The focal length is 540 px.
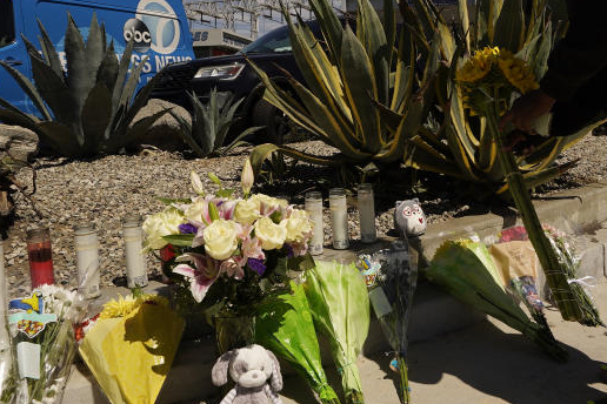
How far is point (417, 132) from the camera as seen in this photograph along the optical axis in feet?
9.12

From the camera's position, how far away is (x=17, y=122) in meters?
4.82

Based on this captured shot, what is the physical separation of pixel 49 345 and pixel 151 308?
30 cm

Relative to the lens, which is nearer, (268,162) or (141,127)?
(268,162)

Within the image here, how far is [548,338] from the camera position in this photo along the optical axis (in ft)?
6.71

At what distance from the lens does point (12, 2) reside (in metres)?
5.70

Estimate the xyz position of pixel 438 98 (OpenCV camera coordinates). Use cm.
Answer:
(75, -58, 290)

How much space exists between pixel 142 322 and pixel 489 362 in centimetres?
125

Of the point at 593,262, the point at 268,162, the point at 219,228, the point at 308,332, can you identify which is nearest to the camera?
the point at 219,228

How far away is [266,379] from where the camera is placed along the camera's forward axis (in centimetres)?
172

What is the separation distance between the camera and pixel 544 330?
6.75 ft

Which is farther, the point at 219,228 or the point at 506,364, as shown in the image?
the point at 506,364

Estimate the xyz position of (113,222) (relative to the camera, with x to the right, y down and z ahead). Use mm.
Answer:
(-1015, 96, 2979)

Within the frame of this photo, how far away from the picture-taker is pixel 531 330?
6.78ft

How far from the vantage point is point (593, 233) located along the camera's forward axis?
115 inches

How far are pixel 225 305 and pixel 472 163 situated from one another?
1.61 metres

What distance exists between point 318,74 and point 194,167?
1683 mm

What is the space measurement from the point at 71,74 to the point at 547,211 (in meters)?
3.61

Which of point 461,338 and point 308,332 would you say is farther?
point 461,338

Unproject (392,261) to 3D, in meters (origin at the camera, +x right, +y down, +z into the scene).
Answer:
(0.36, 0.23, 2.18)

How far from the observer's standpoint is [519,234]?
2412 mm

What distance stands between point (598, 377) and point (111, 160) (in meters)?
3.72

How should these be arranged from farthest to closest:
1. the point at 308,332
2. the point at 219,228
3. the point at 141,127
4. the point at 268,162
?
the point at 141,127 > the point at 268,162 > the point at 308,332 > the point at 219,228
